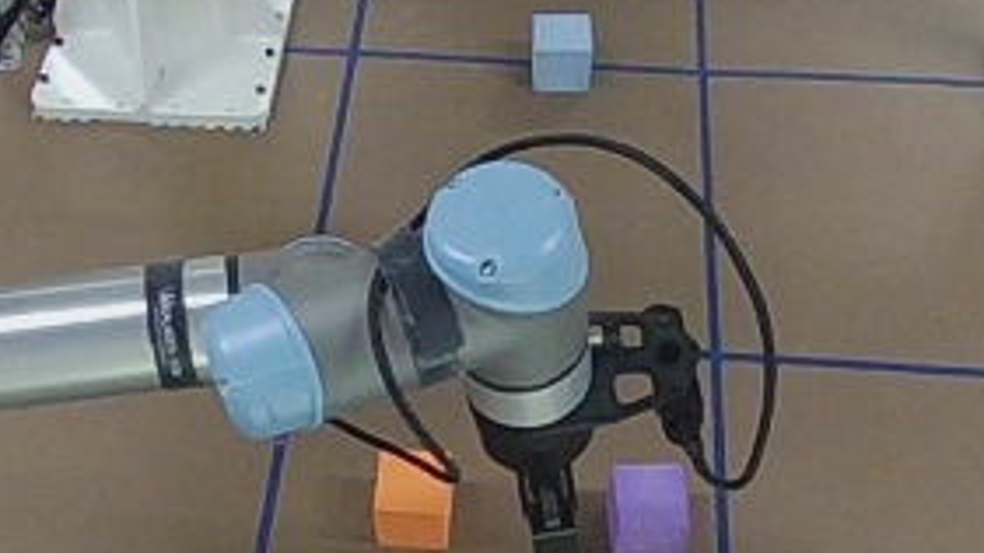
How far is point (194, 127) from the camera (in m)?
1.402
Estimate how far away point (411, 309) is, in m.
0.628
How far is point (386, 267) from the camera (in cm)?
63.5
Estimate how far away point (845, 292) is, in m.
1.279
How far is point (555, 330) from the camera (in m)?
0.652
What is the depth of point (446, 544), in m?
1.112
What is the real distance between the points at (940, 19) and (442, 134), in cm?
61.1
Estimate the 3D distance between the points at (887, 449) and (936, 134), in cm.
42.1
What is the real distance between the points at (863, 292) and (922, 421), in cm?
15.6
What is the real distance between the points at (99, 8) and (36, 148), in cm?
17.5
